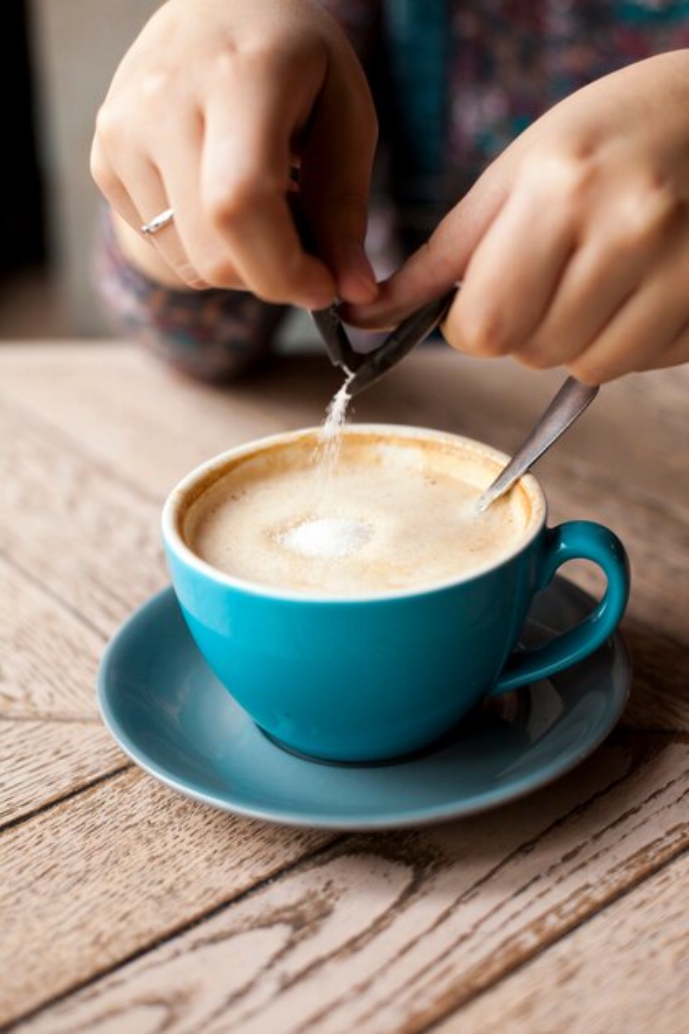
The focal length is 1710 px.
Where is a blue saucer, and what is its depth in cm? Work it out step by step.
Position in the image: (351, 796)
Endpoints: (108, 727), (603, 737)
Size in the image = sqrt((603 - 108)**2 + (737 - 727)**2) = 495 px
Real size ~ 14.0 cm
Distance from the camera = focal length * real size / size in the image = 1710 * 14.0 / 495 = 48.4 cm
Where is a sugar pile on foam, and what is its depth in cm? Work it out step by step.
Position in the image: (327, 537)
Endpoints: (283, 540), (370, 534)
Size in the image = sqrt((370 - 283)**2 + (540 - 534)**2) = 87 px
Real size ~ 2.6 cm
Distance from the camera = focal length * real size / size in the image = 1710 * 2.6 / 87 = 51.1 cm
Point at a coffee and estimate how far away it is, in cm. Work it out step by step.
Position in the image: (357, 514)
Endpoints: (182, 524), (539, 511)
Size in the image = sqrt((539 - 182)**2 + (524 - 511)**2) = 357 px
Real size ~ 10.7 cm
Distance from the camera = focal length * real size / size in the image = 1710 * 10.7 / 357 = 51.3 cm
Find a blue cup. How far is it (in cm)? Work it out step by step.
Position in the image: (387, 633)
Endpoints: (195, 640), (622, 613)
Size in the image = sqrt((622 - 195)**2 + (640 - 613)**2) = 428 px
Real size ~ 11.7 cm
Distance from the camera = focal length * real size / size in the image = 1710 * 11.7 / 428 = 46.7 cm
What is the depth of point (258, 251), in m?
0.473
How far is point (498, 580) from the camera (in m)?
0.462
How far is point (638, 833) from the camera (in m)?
0.460
